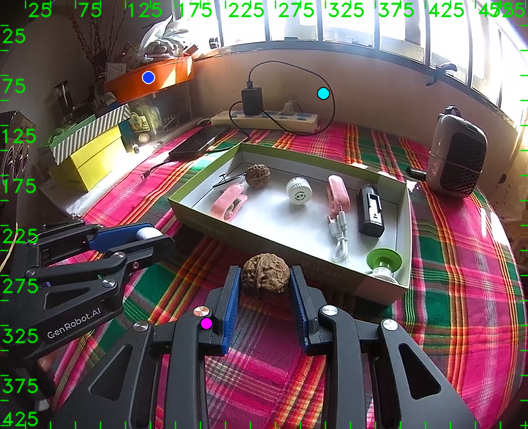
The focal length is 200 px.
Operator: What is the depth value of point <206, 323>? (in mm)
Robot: 73
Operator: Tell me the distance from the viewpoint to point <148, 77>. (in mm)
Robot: 339
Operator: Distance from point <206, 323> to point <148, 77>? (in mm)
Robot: 531
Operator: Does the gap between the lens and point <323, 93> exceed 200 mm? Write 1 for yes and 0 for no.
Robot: 1
